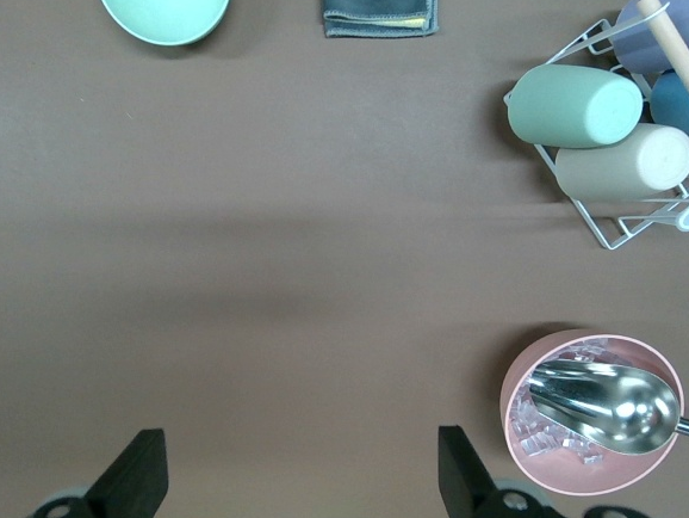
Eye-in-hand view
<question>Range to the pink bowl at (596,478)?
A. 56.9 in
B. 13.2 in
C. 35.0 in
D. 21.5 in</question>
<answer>D</answer>
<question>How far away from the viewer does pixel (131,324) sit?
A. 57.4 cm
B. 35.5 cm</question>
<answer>A</answer>
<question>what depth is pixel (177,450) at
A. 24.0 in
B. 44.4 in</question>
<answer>A</answer>
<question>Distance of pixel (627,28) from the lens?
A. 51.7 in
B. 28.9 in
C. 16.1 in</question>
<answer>C</answer>
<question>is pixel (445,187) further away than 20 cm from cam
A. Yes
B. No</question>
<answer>A</answer>
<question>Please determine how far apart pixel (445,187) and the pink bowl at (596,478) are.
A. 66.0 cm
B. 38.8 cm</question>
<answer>B</answer>
